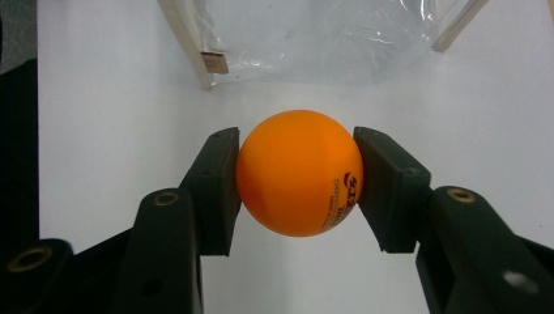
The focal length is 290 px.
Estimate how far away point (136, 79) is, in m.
0.275
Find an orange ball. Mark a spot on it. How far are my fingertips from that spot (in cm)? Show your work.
Where the fingertips would meet: pixel (298, 173), depth: about 11.2 cm
Orange ball: pixel (298, 162), depth: about 8.5 cm
Forward = object depth - fingertip depth = 8.5 - 11.2 = -2.7 cm
Right of the fingertips: about -0.2 cm
Down from the fingertips: about -0.5 cm
Straight-line distance = sqrt(forward^2 + right^2 + down^2) = sqrt((-2.7)^2 + (-0.2)^2 + (-0.5)^2) = 2.8 cm
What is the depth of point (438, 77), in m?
0.262
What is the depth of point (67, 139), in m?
0.270
